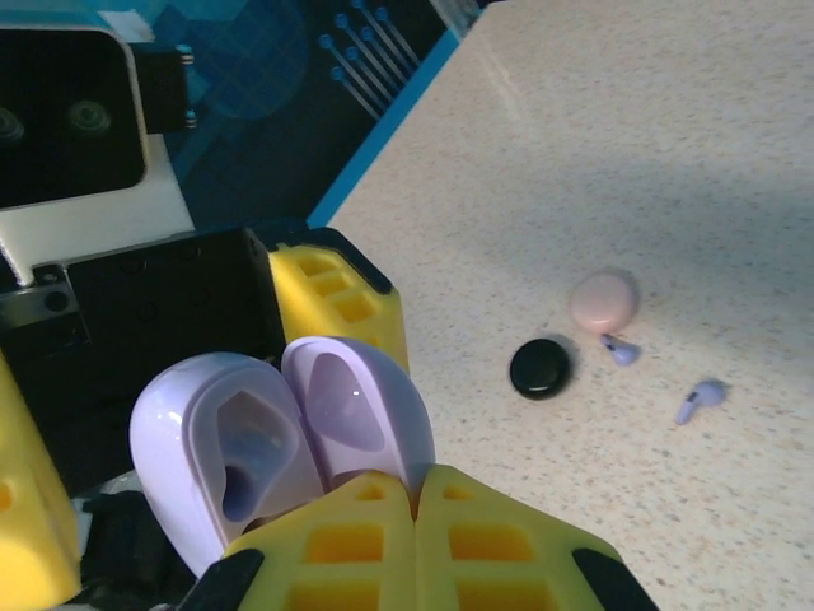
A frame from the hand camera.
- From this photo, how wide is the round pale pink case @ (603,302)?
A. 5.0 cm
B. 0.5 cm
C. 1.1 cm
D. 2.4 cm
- A
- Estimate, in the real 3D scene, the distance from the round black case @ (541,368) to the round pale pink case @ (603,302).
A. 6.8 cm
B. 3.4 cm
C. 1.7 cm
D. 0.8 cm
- A
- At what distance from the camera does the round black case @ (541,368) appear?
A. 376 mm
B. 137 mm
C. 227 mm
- A
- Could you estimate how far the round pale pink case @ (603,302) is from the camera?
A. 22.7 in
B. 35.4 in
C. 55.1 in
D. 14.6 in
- D
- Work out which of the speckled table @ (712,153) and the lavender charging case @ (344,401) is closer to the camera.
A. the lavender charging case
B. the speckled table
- A
